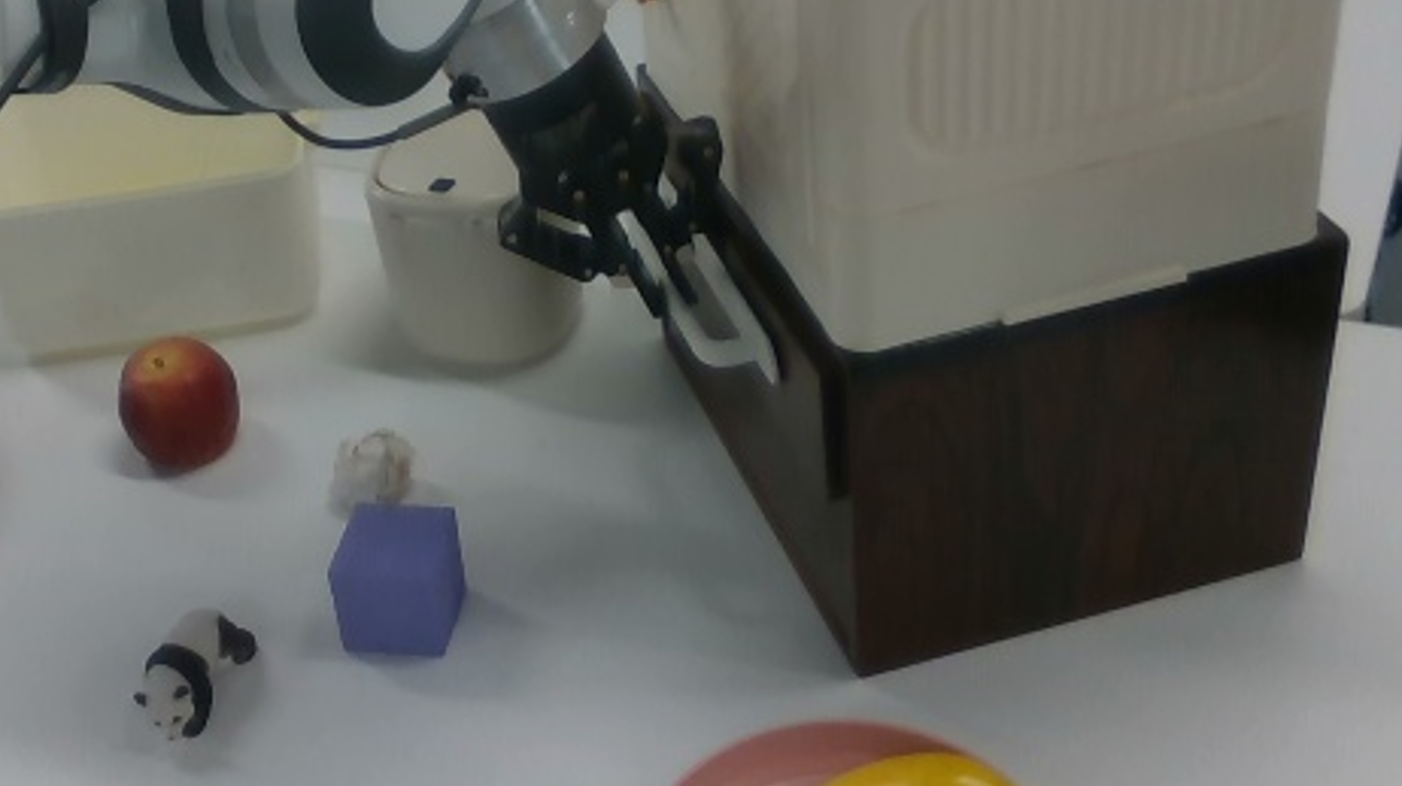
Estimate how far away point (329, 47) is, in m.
0.777
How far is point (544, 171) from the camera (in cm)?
92.9
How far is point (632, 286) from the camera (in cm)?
100.9
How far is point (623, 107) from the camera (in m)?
0.922
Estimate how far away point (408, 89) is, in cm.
81.3
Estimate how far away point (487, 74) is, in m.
0.884
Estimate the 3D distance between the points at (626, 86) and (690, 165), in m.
0.060
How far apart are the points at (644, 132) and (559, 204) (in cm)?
6.1
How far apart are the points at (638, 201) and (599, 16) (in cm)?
11.1
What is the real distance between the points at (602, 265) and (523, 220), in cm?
5.2
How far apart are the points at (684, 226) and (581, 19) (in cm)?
14.8
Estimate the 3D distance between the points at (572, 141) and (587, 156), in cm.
1.2
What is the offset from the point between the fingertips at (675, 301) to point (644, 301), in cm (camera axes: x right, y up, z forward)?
-1.8, 0.0, -1.0
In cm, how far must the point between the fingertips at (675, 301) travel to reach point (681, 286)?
2.1
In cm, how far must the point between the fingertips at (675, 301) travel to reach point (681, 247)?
4.3
